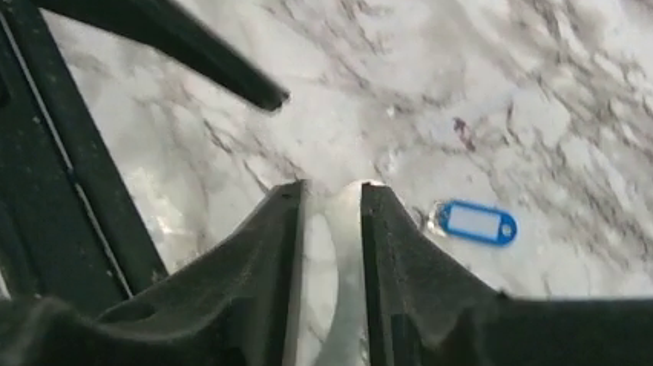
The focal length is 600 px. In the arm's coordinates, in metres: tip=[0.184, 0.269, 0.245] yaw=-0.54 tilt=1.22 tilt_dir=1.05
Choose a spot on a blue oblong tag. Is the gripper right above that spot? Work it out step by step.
Blue oblong tag: at (469, 221)
Where the gripper would land: (377, 285)
Offset right in the picture: about 0.059 m
Offset up in the picture: about 0.038 m
Picture right, in the arm's axes = (cos(yaw), sin(yaw)) = (cos(-0.54), sin(-0.54)) = (0.858, -0.514)
Picture up, in the arm's axes = (-sin(yaw), cos(yaw)) = (0.514, 0.858)
Move = offset right * picture right + offset up * picture up = 0.059 * (0.858, -0.514) + 0.038 * (0.514, 0.858) = (0.070, 0.002) m
Goal = tip + move = (0.184, 0.269) + (0.070, 0.002) = (0.254, 0.271) m
Distance to move = sqrt(0.070^2 + 0.002^2) = 0.070 m
Lined up (within 0.02 m)? 0.070 >= 0.02, so no
